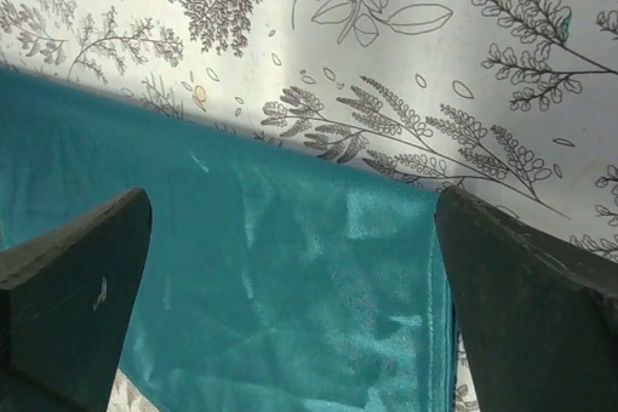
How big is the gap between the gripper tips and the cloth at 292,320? Around 10.7 centimeters to the cloth at 292,320.
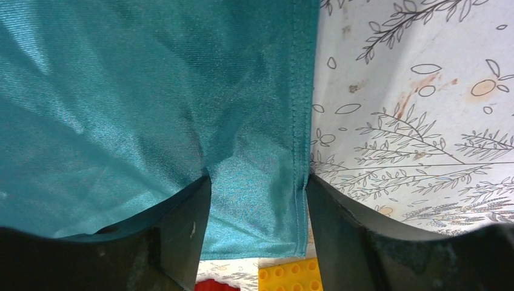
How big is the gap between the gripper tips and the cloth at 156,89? Around 7.4 centimeters to the cloth at 156,89.
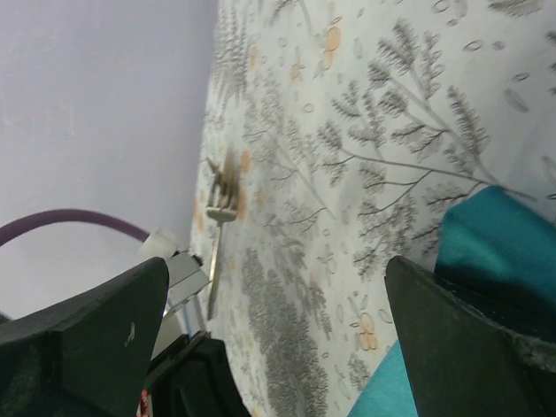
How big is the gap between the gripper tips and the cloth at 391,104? Around 7.8 centimeters to the cloth at 391,104.
